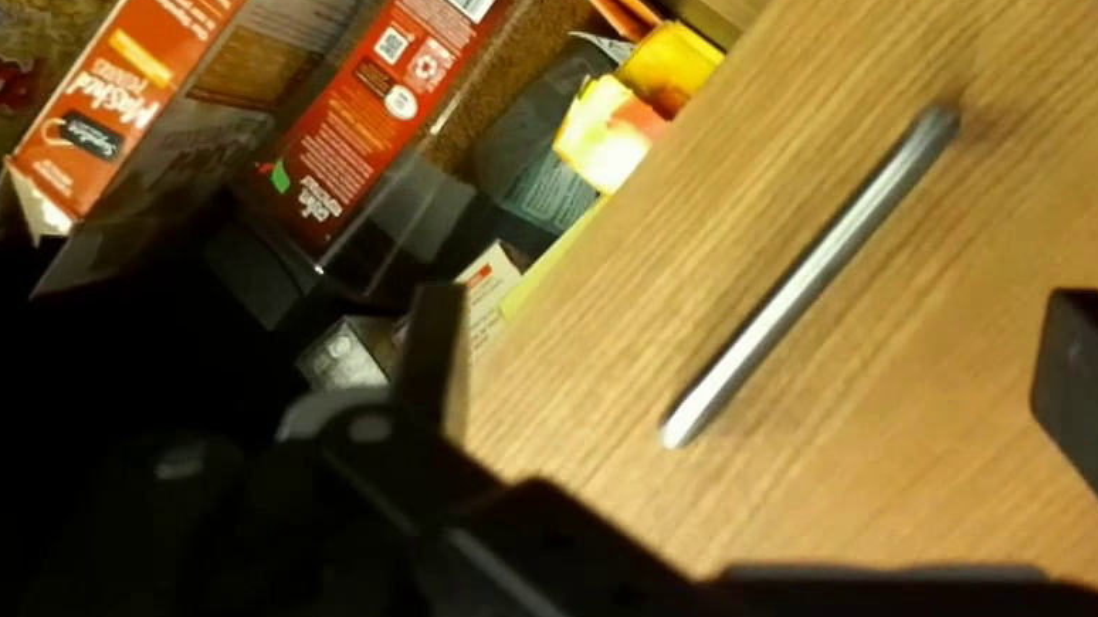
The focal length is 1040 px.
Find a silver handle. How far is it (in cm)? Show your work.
Position in the image: (931, 134)
Endpoints: (666, 446), (952, 108)
Span in pixels = sqrt((952 - 666)^2 + (446 - 108)^2) = 443 px
Real span: about 9.7 cm
Distance = focal length * real span / span in pixels = 1040 * 9.7 / 443 = 22.8 cm
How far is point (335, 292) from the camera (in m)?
0.47
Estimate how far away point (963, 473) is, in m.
0.24
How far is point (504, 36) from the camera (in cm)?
44.4
